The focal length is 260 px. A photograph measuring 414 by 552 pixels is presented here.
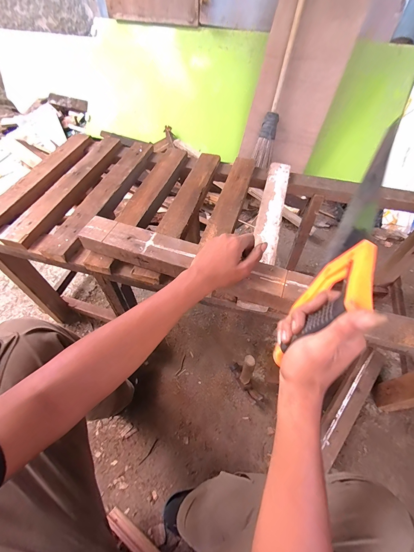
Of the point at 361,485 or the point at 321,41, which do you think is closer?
the point at 361,485

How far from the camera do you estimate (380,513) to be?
0.327m

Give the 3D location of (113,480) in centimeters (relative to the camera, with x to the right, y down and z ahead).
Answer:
(-24.4, 53.2, 67.1)

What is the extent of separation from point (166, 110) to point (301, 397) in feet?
7.043

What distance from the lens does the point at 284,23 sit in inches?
39.95

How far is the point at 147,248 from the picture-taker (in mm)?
473

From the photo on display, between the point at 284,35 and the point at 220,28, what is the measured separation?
382 mm

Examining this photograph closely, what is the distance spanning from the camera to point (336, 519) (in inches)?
13.11

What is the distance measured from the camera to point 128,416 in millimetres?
753

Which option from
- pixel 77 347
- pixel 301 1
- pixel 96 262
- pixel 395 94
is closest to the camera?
pixel 77 347

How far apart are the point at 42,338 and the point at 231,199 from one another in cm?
48.5

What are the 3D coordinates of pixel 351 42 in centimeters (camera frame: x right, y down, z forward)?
(54.7, -88.7, 97.8)

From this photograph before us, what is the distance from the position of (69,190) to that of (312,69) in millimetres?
1072

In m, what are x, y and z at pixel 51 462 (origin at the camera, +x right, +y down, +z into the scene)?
(-0.212, 0.253, 0.350)

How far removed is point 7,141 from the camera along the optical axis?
1509 millimetres

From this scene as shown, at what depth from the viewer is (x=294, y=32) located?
1.019 m

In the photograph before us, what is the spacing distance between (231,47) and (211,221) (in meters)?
1.173

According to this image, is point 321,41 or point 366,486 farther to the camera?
point 321,41

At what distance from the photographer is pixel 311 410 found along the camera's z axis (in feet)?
0.831

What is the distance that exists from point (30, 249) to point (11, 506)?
43.7cm

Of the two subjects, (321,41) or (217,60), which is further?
(217,60)

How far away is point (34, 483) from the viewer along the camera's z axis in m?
0.323

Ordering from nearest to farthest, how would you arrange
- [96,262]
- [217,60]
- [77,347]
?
[77,347], [96,262], [217,60]
